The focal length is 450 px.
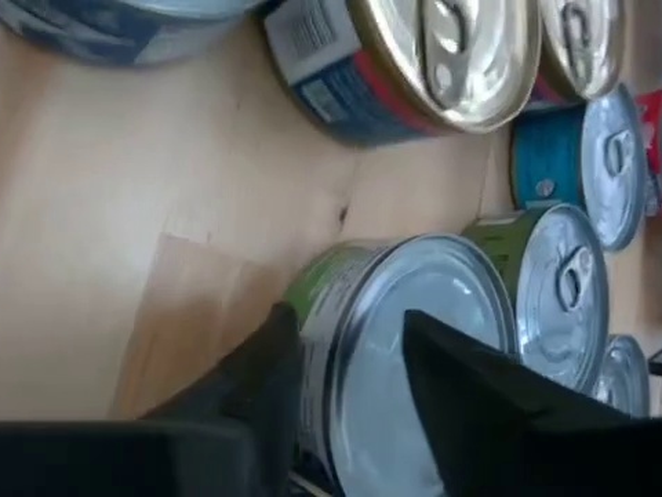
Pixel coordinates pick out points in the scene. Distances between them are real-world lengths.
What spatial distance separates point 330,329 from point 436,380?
0.032 m

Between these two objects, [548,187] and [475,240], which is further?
[548,187]

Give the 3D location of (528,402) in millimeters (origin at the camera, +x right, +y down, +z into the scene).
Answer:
(27, 21, 63)

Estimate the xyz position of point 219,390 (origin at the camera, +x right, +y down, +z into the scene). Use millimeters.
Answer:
(-16, 21, 65)

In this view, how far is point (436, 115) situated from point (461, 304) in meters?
0.058

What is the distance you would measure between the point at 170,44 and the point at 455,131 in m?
0.075

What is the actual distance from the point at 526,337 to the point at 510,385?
0.345ft

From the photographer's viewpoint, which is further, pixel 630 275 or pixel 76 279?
pixel 630 275

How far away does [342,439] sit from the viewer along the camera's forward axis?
106 mm

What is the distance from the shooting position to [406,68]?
106 mm

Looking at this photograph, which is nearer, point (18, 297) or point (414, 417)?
point (18, 297)

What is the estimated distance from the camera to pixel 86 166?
97mm

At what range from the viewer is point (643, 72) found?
0.352m

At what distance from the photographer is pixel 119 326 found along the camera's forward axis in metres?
0.102

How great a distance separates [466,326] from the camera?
0.461 ft

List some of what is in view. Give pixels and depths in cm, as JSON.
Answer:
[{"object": "green-labelled tin", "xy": [377, 366], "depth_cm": 11.4}]

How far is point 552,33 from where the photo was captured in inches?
6.23

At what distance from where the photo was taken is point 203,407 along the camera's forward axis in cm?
6.0
